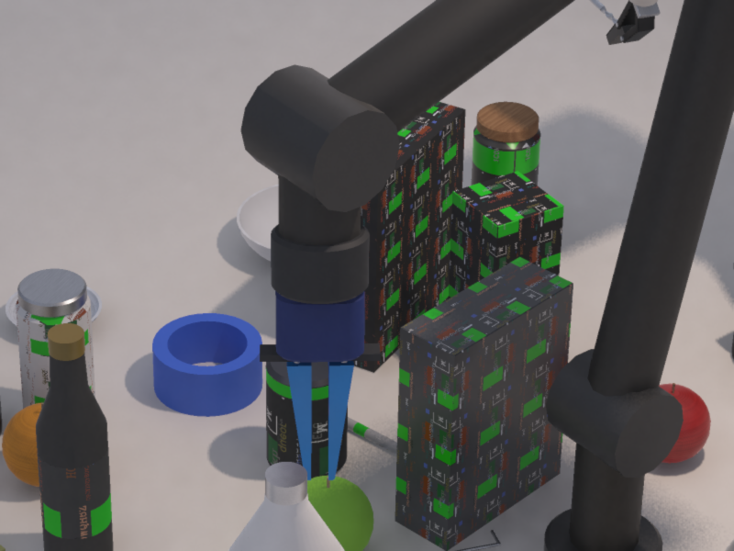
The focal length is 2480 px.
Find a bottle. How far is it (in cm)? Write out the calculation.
Location: (72, 452)
Edge pixels: (37, 440), (106, 435)
Apparent size = √((106 - 37)² + (440 - 435)²) = 69 px
Actual size ≈ 5.8 cm
Distance = focal length · actual size / apparent size = 2480 · 5.8 / 69 = 208.5 cm
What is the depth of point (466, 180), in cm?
271.4
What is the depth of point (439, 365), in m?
2.080
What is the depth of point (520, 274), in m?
2.168
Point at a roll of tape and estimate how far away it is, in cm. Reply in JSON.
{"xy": [211, 381], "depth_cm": 231.6}
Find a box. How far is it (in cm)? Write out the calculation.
Location: (480, 401)
Edge pixels: (470, 533), (489, 274)
Apparent size = √((489 - 470)² + (533 - 274)²) = 260 px
Actual size ≈ 23.1 cm
Distance = focal length · actual size / apparent size = 2480 · 23.1 / 260 = 220.3 cm
